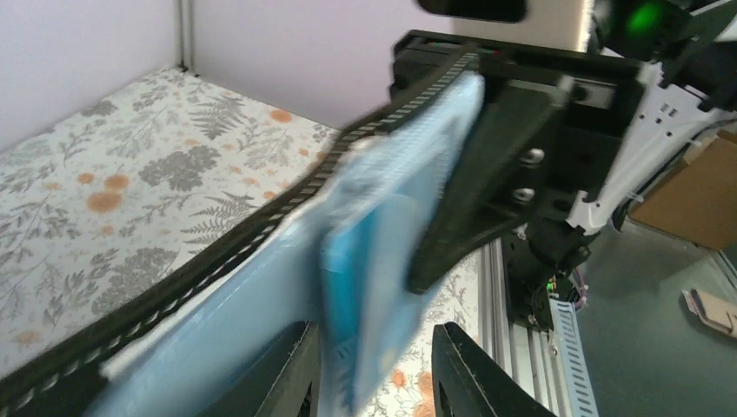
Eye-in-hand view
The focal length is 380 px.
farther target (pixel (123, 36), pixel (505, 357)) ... pixel (123, 36)
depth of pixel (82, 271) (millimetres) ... 428
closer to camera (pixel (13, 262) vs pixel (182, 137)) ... pixel (13, 262)
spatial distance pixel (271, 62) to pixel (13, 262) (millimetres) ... 575
